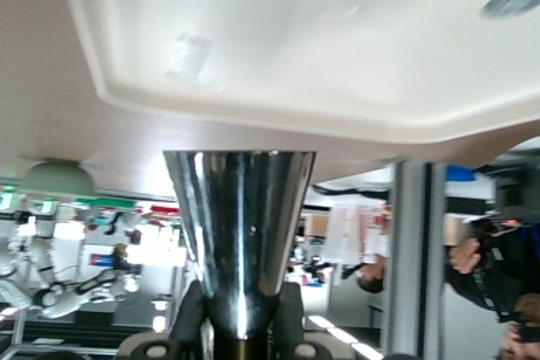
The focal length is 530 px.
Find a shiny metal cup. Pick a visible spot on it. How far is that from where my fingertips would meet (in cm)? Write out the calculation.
Where the fingertips would meet: pixel (243, 332), depth ≈ 16.4 cm
Shiny metal cup: pixel (239, 197), depth ≈ 12.7 cm
Forward = object depth - fingertip depth = 12.7 - 16.4 = -3.7 cm
Right of the fingertips ≈ 0.2 cm
Down from the fingertips ≈ -4.6 cm
Total distance = √(forward² + right² + down²) = √((-3.7)² + 0.2² + (-4.6)²) = 5.9 cm
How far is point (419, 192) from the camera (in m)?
0.485
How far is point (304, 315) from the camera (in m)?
0.142
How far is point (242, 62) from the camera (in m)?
0.265
